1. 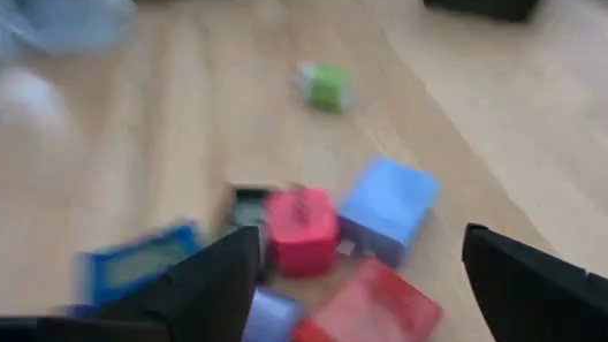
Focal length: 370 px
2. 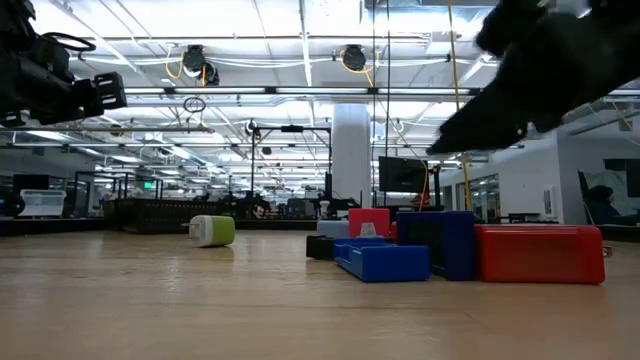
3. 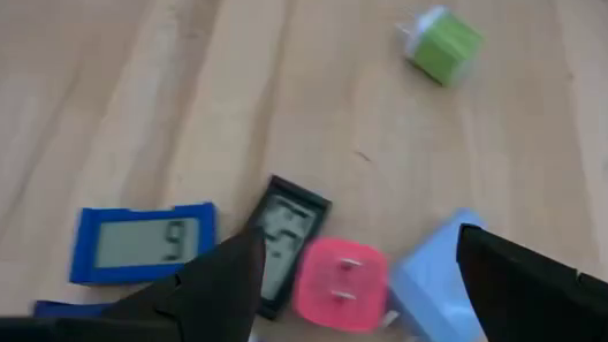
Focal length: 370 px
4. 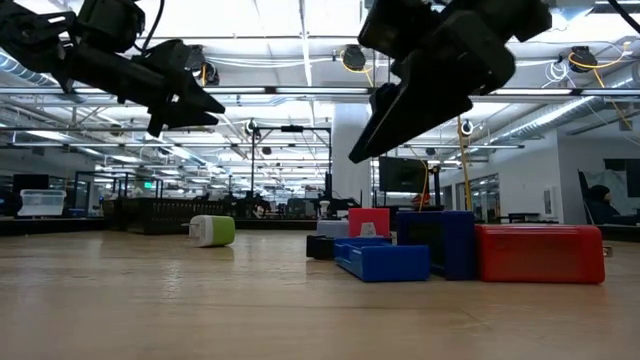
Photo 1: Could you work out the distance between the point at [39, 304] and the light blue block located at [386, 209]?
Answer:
0.198 m.
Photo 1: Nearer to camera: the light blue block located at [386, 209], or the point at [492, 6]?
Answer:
The light blue block located at [386, 209].
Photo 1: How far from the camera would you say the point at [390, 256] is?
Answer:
0.203 m.
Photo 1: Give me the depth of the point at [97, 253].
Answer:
0.214 m.
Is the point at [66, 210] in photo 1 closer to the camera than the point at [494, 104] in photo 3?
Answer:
No.
